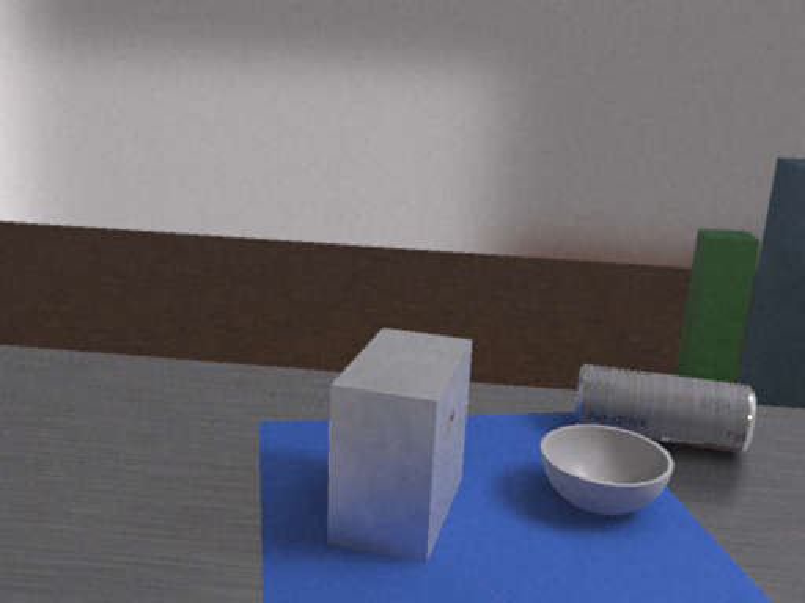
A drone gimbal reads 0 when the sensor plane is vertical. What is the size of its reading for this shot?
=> around 17°
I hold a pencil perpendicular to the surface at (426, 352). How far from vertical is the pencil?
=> around 0°
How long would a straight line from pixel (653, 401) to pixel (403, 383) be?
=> around 25.3 cm
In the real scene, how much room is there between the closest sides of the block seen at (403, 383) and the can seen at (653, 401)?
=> around 12.1 cm
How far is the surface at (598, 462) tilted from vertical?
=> around 39°
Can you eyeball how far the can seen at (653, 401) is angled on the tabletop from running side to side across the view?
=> around 14°
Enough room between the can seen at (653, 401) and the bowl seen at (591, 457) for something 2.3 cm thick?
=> yep
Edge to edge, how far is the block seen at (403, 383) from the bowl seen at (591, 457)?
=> around 5.3 cm
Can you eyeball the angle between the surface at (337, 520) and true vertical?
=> around 0°
